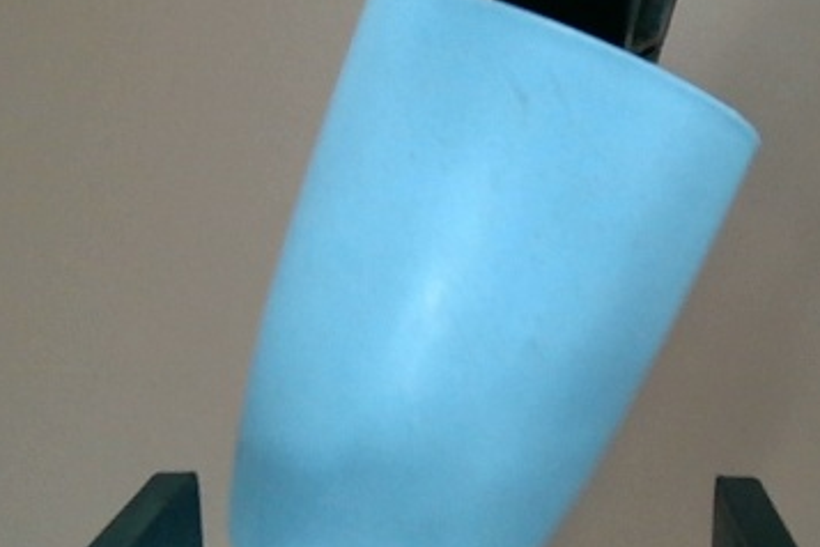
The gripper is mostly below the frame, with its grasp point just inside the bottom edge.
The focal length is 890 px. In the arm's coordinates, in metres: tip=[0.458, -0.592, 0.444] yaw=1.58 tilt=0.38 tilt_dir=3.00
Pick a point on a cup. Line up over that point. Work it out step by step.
Cup: at (517, 194)
Going straight down, the gripper lands at: (456, 530)
Gap right in the image ≈ 0.011 m
Gap up in the image ≈ 0.056 m
Image right, in the arm's axes = (cos(yaw), sin(yaw)) = (cos(1.58), sin(1.58)) = (-0.009, 1.000)
Image up, in the arm's axes = (-sin(yaw), cos(yaw)) = (-1.000, -0.009)
Move = gap right × image right + gap up × image up = 0.011 × (-0.009, 1.000) + 0.056 × (-1.000, -0.009) = (-0.056, 0.010) m
Goal = tip + move = (0.458, -0.592) + (-0.056, 0.010) = (0.402, -0.582) m
Length of the move = √((-0.056)² + 0.010²) = 0.057 m
Lined up to begin with (within 0.02 m)? 0.057 ≥ 0.02, so no
